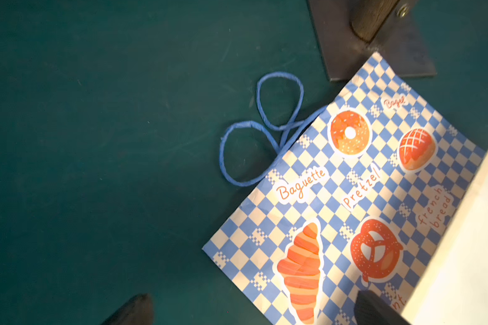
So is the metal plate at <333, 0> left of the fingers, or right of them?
Right
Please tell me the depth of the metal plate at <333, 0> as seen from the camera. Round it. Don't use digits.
Eleven inches
